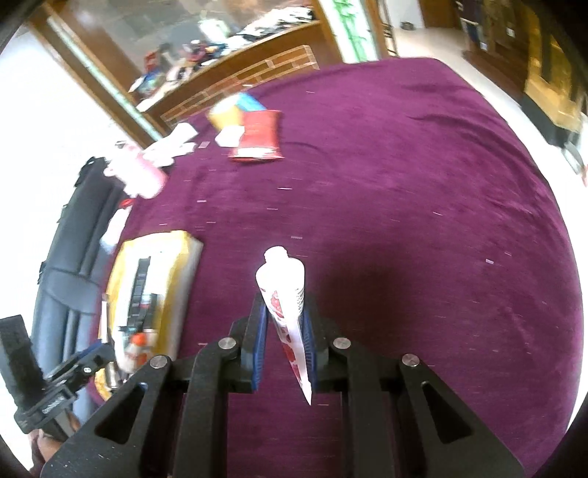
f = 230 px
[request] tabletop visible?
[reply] Yep
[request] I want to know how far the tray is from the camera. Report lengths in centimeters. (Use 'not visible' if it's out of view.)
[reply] It's about 27.1 cm away.
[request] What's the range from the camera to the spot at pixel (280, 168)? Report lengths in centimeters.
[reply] It's roughly 33.6 cm from the lens.
